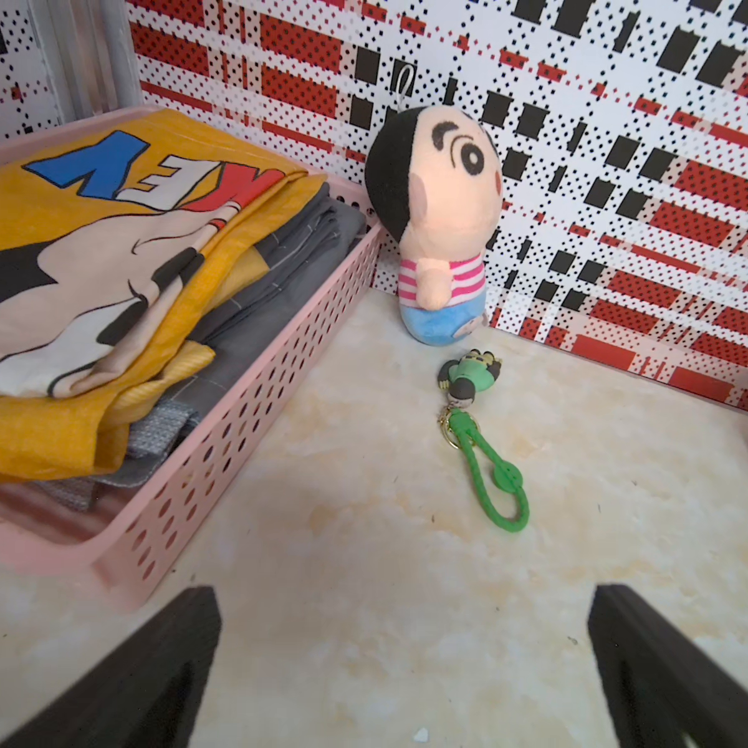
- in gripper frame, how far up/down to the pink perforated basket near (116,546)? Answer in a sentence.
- The gripper should go 37 millimeters down.
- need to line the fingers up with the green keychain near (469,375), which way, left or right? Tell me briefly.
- Right, judging by the image.
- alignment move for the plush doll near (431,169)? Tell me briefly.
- Approximately 19 millimeters right and 72 millimeters up.
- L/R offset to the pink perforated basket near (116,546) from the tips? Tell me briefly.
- Looks like 106 millimeters left.
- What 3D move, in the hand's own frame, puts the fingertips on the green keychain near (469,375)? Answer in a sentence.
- Move the gripper 54 millimeters right, 71 millimeters down and 240 millimeters forward.
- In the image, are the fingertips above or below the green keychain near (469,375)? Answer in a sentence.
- In the image, the fingertips are below the green keychain near (469,375).
